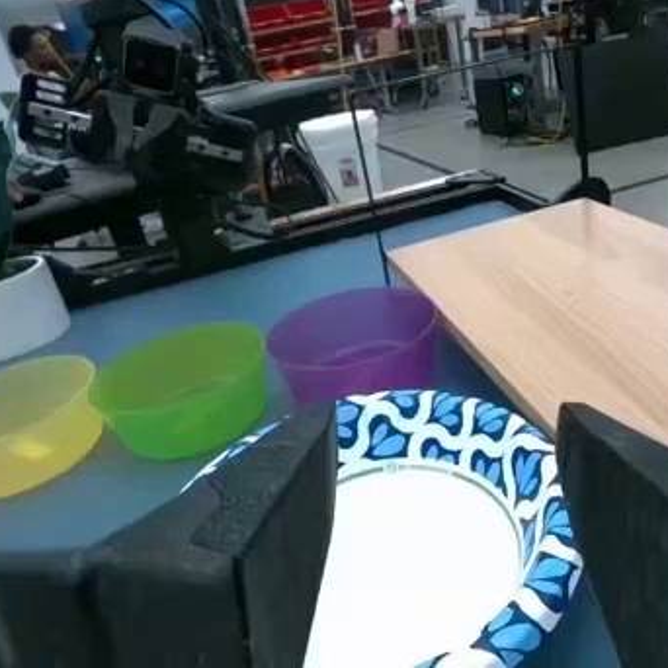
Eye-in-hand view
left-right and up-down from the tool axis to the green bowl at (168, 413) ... left: 15 cm, down: 13 cm
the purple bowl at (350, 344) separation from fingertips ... 40 cm
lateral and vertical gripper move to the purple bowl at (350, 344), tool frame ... left: 4 cm, down: 14 cm
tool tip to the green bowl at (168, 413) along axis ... 25 cm
